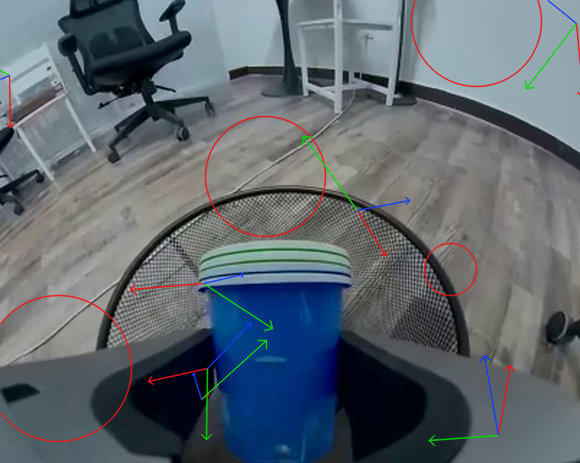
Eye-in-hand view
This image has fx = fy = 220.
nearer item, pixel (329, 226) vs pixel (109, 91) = pixel (329, 226)
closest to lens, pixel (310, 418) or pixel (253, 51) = pixel (310, 418)
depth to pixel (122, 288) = 13.0 cm
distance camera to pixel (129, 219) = 57.7 cm
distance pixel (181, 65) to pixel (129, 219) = 173.8 cm
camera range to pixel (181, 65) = 148.4 cm
